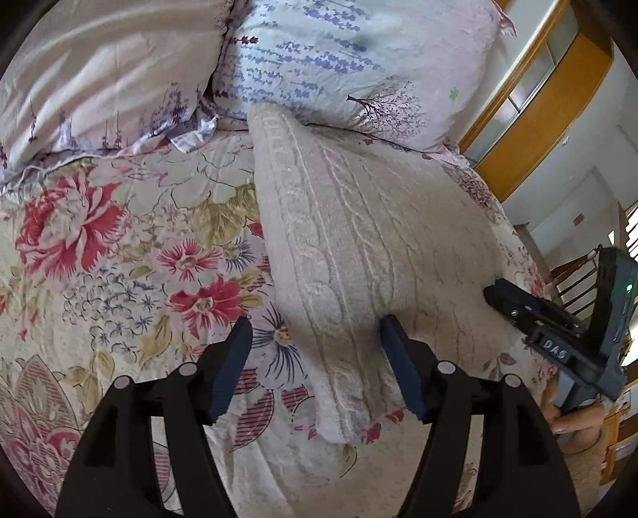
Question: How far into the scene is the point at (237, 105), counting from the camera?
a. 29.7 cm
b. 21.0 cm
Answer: b.

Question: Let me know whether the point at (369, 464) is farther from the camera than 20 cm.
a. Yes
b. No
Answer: b.

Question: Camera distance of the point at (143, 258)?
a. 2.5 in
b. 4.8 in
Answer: b.

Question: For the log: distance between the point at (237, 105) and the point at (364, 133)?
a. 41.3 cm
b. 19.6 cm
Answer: b.

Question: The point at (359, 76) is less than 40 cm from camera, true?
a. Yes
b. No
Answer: a.

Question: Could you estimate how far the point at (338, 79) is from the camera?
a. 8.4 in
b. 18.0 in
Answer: a.

